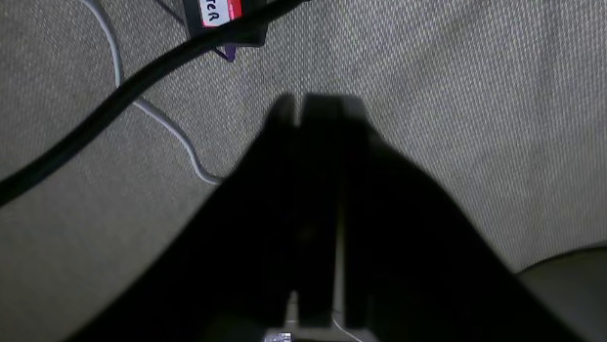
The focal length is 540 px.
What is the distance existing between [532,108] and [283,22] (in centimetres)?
36.9

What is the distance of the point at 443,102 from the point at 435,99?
1.2cm

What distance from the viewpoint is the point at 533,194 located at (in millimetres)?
871

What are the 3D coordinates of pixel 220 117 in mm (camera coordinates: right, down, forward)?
(-121, -78, 795)

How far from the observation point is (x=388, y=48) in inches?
27.84

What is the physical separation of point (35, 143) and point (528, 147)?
774mm

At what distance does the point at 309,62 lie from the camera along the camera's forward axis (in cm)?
72.4

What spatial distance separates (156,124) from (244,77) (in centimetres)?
15.1

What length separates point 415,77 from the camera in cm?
73.5

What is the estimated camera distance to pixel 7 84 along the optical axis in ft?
2.60

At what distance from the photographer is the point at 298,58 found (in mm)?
722

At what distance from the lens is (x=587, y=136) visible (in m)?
0.77

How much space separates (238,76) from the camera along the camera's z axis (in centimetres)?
74.8

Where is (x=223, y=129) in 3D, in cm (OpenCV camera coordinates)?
(-11.9, -6.2, 80.9)
